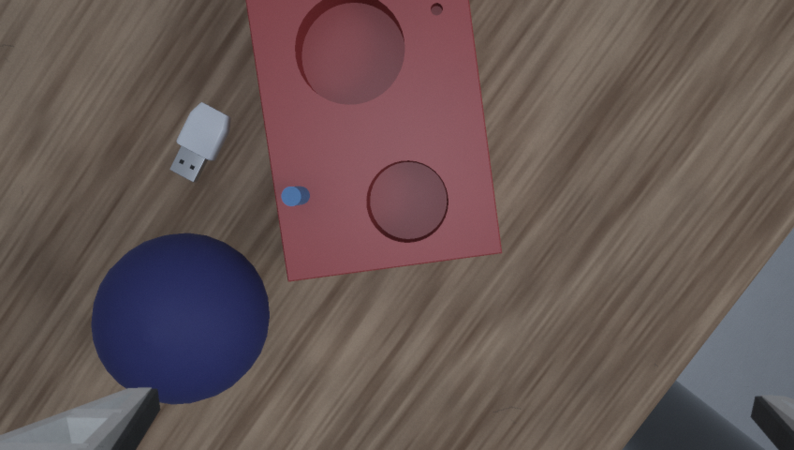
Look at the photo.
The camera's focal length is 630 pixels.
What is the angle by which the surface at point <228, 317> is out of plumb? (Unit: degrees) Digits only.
40

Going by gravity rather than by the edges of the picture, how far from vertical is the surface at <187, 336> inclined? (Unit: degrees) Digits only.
67

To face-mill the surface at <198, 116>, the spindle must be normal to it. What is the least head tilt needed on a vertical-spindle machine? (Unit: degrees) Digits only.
4

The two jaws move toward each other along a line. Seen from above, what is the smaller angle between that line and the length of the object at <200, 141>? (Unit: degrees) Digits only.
63

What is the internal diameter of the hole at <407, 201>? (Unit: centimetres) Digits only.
3

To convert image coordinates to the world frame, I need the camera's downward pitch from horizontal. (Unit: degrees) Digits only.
86

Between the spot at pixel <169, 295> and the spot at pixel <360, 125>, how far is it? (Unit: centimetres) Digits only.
9

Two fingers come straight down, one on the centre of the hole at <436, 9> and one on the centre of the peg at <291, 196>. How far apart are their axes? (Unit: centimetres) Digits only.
8

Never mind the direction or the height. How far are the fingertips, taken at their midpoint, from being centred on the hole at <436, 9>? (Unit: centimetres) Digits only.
10

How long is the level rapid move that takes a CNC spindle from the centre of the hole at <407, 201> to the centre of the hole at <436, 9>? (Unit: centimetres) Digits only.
7

